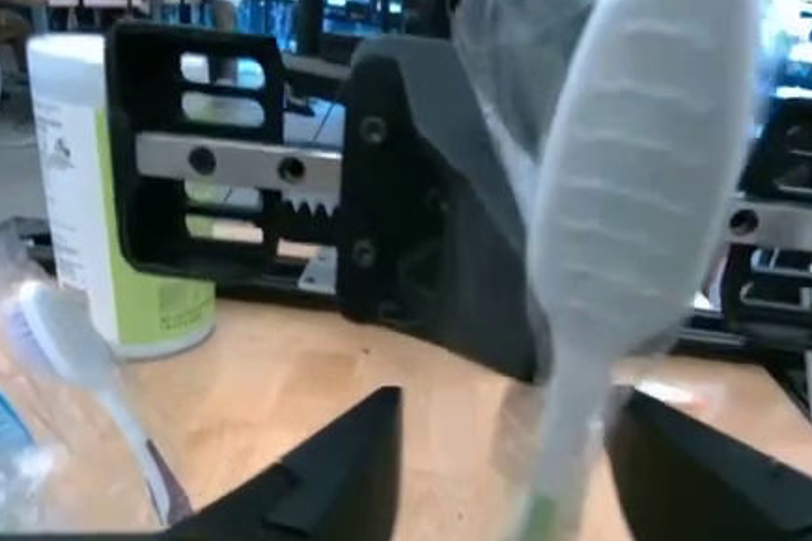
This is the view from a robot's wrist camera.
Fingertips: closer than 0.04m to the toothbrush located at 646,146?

no

